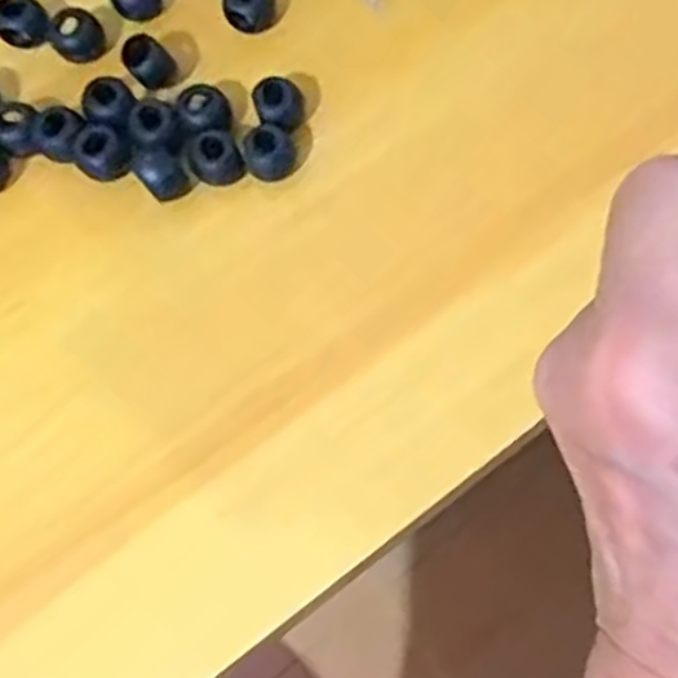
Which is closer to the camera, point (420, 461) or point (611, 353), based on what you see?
point (611, 353)

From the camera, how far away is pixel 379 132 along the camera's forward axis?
1.034 feet

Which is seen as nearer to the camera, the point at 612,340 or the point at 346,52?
the point at 612,340

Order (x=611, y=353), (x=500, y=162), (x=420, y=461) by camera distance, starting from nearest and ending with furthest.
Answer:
1. (x=611, y=353)
2. (x=420, y=461)
3. (x=500, y=162)

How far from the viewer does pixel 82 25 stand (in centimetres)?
33.6

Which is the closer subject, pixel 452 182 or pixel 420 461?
pixel 420 461

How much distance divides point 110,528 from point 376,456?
0.269ft

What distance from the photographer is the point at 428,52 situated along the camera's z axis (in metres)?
0.321

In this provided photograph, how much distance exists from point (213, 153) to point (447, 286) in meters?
0.086

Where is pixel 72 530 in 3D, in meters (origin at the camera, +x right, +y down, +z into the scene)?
(-0.079, 0.058, 0.282)

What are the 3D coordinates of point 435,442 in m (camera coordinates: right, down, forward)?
(0.030, 0.032, 0.275)

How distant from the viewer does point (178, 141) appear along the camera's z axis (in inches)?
12.24

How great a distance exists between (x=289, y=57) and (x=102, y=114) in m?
0.065

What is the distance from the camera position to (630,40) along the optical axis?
31.1 cm

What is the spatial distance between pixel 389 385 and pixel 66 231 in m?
0.120

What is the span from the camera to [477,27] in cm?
32.2

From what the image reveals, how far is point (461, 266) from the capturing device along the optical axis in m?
0.297

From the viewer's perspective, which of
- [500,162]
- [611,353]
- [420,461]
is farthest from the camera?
[500,162]

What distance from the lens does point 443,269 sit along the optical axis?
0.975 ft

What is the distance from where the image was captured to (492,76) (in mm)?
314

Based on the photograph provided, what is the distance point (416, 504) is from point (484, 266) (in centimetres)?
8.2

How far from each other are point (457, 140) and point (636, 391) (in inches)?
7.46

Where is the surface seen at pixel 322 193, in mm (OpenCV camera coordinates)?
(-4, -48, 311)
